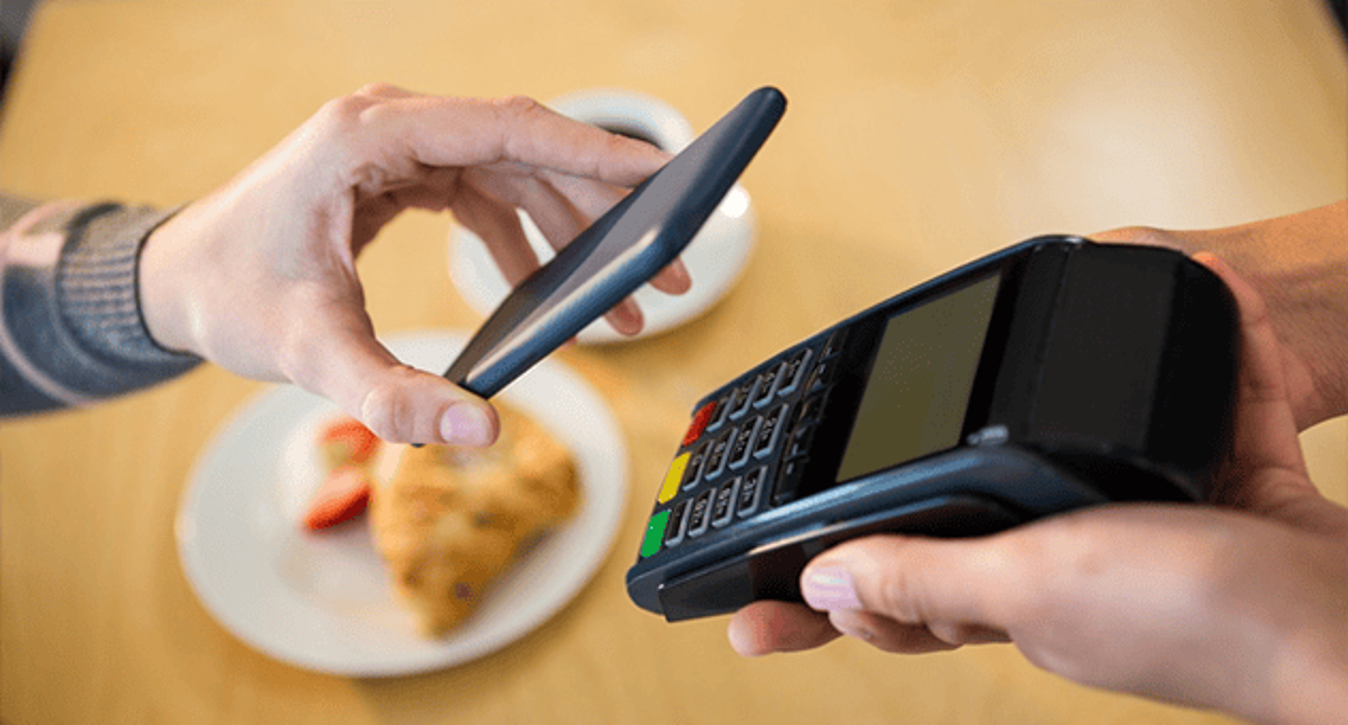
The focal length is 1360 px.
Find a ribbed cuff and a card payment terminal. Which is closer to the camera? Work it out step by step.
Ribbed cuff: at (114, 291), depth ≈ 51.6 cm
Card payment terminal: at (948, 421), depth ≈ 37.5 cm
Comparison: 37.5 < 51.6
Answer: card payment terminal
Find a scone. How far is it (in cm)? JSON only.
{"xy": [468, 514], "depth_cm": 53.8}
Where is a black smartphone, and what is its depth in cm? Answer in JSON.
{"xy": [615, 250], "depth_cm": 37.7}
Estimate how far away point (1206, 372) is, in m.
0.363
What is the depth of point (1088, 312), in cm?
37.4
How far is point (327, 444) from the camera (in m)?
0.575
